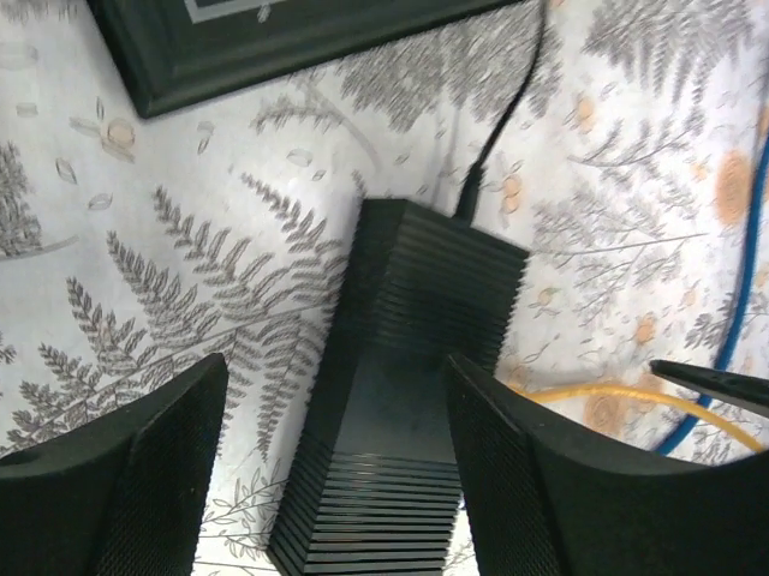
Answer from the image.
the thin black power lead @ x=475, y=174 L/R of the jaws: right
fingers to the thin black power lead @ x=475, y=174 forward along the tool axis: 3 inches
